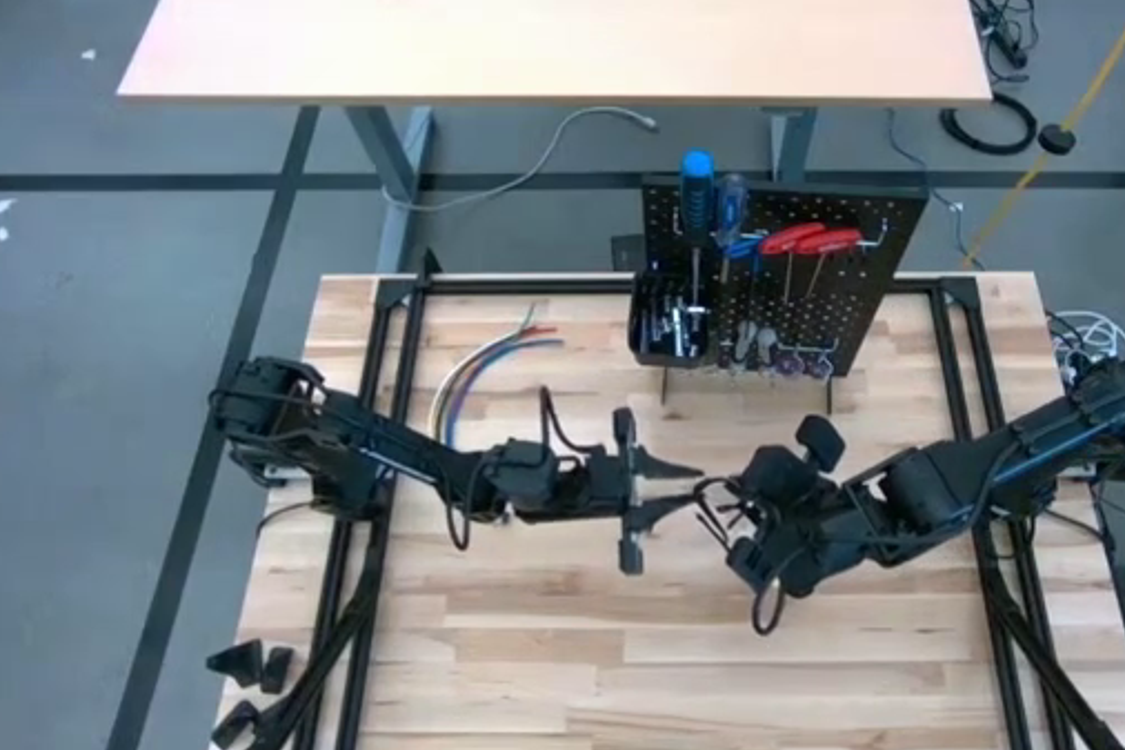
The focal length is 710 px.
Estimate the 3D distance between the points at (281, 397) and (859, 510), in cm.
55.8
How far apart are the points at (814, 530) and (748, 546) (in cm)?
12.2
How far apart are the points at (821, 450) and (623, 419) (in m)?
0.218
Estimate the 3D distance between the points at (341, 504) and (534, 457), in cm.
35.5
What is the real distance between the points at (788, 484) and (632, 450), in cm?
20.2
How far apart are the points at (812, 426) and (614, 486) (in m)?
0.213
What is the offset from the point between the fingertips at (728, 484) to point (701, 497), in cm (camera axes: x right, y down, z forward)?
-3.1, 1.3, -1.2
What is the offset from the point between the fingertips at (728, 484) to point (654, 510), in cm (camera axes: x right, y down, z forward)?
-8.2, 2.6, -2.4
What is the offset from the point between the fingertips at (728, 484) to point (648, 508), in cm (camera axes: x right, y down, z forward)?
-8.9, 2.2, -2.9
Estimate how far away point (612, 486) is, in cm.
72.1
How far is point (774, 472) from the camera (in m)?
0.664
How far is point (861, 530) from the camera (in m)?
0.591
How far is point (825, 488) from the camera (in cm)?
67.5
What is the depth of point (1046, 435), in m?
0.601
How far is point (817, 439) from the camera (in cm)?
72.8
